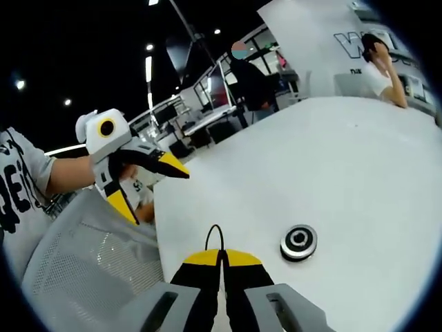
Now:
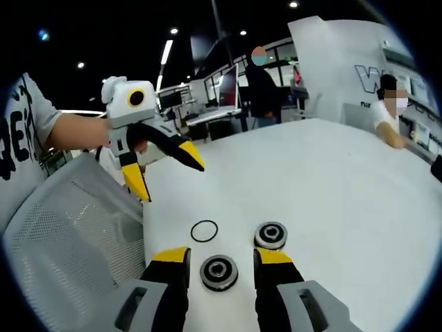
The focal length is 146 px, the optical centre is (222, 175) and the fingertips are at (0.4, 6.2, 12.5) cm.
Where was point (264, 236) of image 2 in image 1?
[291, 244]
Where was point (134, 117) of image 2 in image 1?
[111, 147]
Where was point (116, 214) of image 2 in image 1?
[129, 244]
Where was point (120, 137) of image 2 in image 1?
[103, 169]
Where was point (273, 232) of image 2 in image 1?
[301, 237]
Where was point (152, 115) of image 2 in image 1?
[129, 139]
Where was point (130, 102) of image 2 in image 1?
[103, 134]
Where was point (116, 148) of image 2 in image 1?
[100, 181]
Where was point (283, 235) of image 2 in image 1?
[312, 239]
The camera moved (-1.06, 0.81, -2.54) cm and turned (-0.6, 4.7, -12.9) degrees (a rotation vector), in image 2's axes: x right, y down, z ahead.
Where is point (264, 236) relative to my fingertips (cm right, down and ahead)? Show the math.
In image 1: (291, 244)
Lens distortion: too large to triangulate
Depth ≈ 16.3 cm
Right of the camera ≈ 5.2 cm
Down from the camera ≈ 7.4 cm
From the fingertips = (right, down, depth) - fingertips = (5.2, 7.4, 16.3) - (0.4, 6.2, 12.5) = (4.8, 1.2, 3.8) cm
Between the fingers? no
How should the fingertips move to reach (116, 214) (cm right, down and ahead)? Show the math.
In image 1: (129, 244)
Lens distortion: too large to triangulate
Depth ≈ 22.0 cm
Right of the camera ≈ -20.4 cm
Down from the camera ≈ 7.4 cm
From the fingertips = (right, down, depth) - fingertips = (-20.4, 7.4, 22.0) - (0.4, 6.2, 12.5) = (-20.8, 1.2, 9.5) cm
Between the fingers? no
